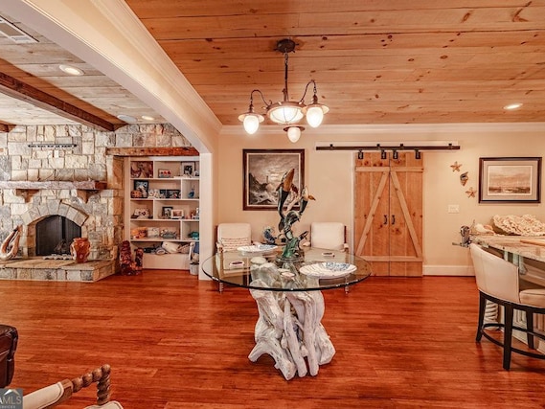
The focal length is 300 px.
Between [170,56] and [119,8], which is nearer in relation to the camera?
[119,8]

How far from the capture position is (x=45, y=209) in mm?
4713

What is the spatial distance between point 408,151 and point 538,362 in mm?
3108

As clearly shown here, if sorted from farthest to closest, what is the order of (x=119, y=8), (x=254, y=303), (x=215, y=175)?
(x=215, y=175) → (x=254, y=303) → (x=119, y=8)

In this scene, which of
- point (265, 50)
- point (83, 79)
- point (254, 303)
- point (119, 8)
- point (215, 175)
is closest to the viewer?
point (119, 8)

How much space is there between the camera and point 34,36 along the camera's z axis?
2.10 metres

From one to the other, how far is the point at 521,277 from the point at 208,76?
322cm

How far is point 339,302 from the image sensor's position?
351 centimetres

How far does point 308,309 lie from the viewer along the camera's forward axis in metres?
2.09

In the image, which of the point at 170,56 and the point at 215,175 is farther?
the point at 215,175

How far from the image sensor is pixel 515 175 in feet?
15.3

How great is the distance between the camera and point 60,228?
501cm

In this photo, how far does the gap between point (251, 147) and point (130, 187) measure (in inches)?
85.8

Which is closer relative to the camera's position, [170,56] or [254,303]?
[170,56]

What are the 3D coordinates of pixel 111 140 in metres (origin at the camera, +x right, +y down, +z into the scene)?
(-2.53, -1.01, 4.68)

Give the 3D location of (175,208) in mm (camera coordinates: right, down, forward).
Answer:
(-1697, 67, 5245)

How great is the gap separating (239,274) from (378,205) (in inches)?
129

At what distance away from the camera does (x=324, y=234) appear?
4.47m

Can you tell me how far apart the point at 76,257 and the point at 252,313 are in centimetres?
310

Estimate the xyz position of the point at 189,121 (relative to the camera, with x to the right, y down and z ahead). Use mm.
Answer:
(-925, -924, 3319)

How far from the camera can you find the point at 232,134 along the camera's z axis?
488 cm

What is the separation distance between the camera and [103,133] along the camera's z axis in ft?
15.4

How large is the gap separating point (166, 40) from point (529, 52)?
278 centimetres
